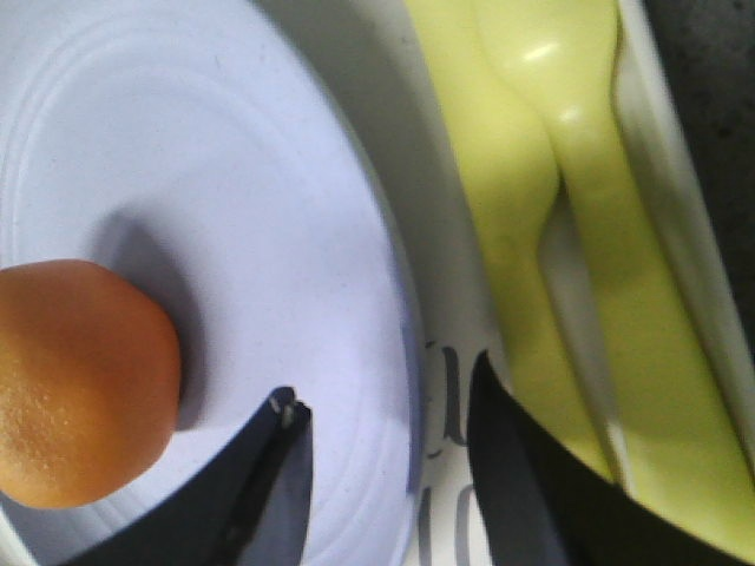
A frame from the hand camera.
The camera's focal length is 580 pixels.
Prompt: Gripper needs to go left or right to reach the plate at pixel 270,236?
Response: Left, that's it.

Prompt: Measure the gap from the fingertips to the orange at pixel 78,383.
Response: Estimated at 90mm.

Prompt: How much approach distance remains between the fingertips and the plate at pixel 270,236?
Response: 66mm.

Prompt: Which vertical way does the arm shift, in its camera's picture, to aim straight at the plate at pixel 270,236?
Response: Up, toward the plate at pixel 270,236.

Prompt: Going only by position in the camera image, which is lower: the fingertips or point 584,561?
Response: Point 584,561 is lower in the camera image.

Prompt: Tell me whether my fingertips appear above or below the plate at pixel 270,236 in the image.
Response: The fingertips appear below the plate at pixel 270,236 in the image.

